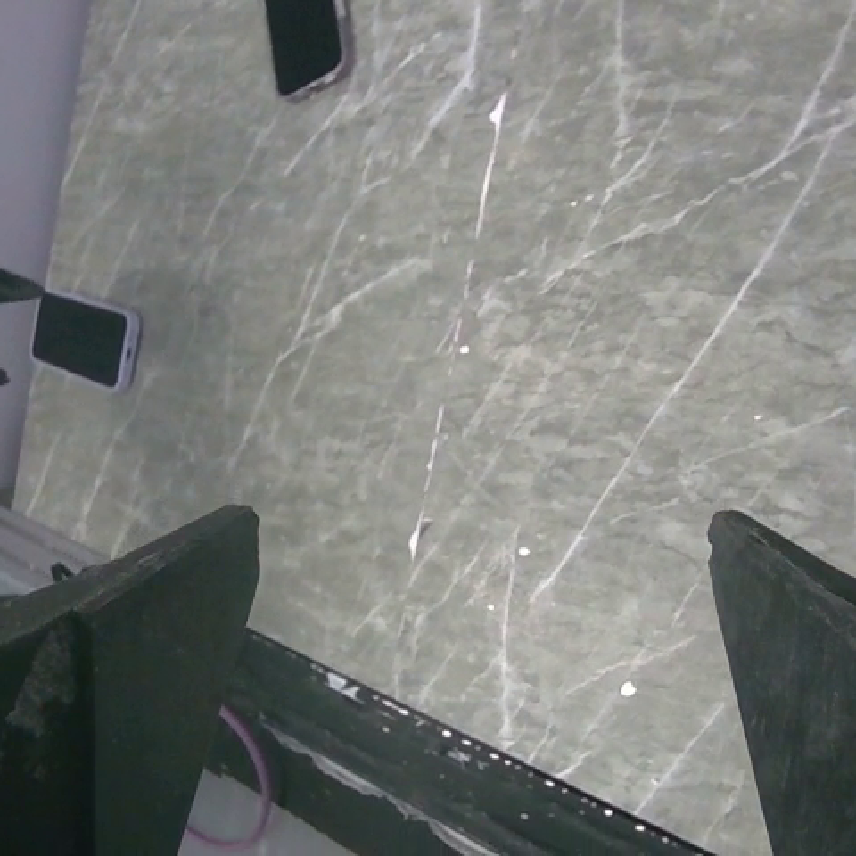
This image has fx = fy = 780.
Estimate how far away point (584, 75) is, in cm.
49.8
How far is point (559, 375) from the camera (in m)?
0.50
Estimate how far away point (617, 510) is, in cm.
47.7
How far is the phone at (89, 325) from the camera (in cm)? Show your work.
Physical size ≈ 7.7 cm
Endpoints: (75, 374), (98, 300)
Size in pixels = sqrt((98 - 75)^2 + (374 - 300)^2) = 77 px
Depth = focal length * physical size / size in pixels = 780 * 7.7 / 77 = 78.0 cm
